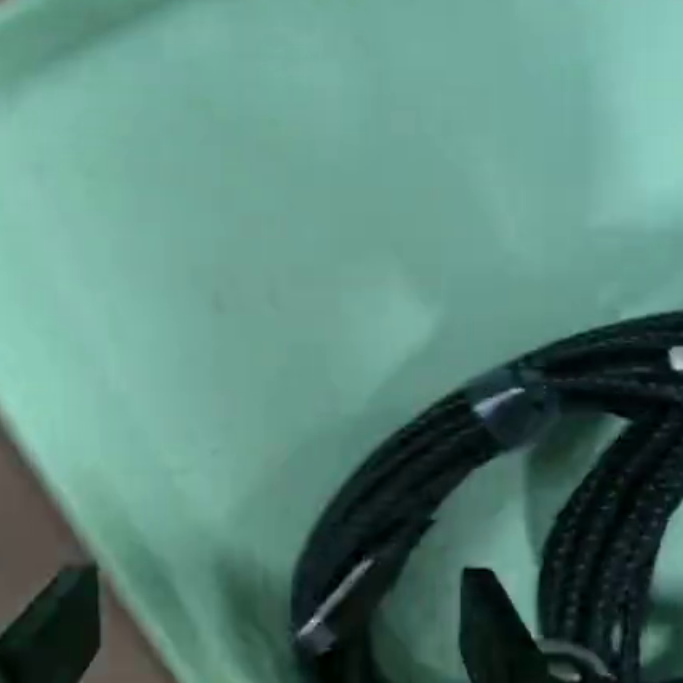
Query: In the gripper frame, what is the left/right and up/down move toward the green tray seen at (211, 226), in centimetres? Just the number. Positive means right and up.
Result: [-2.0, 8.8]
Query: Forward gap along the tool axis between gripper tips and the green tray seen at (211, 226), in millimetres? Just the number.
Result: 20
